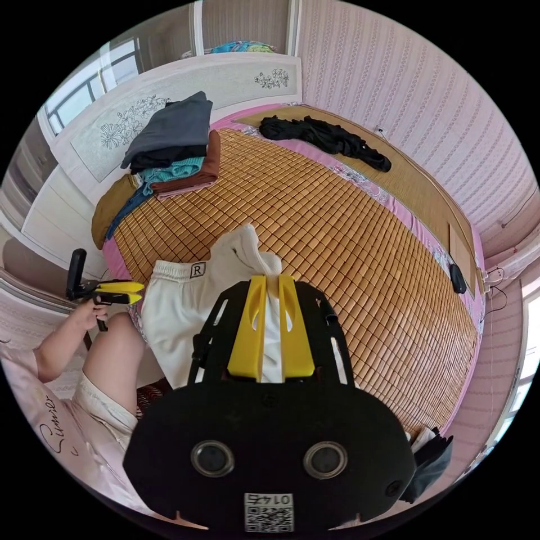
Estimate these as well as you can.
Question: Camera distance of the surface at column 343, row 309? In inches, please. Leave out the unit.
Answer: 15.1

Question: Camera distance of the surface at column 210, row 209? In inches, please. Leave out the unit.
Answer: 18.3

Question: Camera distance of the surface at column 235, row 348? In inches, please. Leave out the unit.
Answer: 2.7

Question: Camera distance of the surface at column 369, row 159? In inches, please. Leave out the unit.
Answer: 23.8

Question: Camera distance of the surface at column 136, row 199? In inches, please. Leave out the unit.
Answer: 17.2

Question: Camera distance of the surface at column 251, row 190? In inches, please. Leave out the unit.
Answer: 19.5

